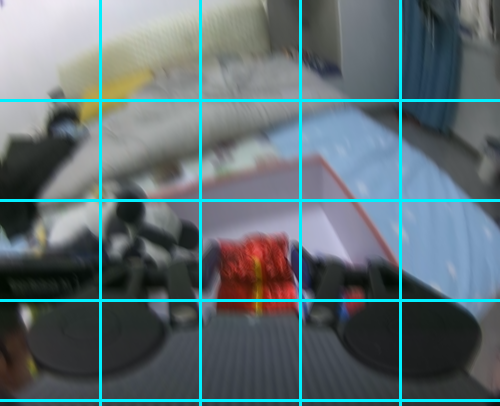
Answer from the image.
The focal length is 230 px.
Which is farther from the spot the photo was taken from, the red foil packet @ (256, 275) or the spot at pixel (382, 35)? The spot at pixel (382, 35)
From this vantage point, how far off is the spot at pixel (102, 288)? 2.5 in
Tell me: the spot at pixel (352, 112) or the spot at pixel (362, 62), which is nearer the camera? The spot at pixel (352, 112)
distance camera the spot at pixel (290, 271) 5.2 in
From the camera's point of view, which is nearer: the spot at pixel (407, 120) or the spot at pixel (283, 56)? The spot at pixel (283, 56)
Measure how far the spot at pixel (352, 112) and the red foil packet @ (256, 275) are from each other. 31.9 in
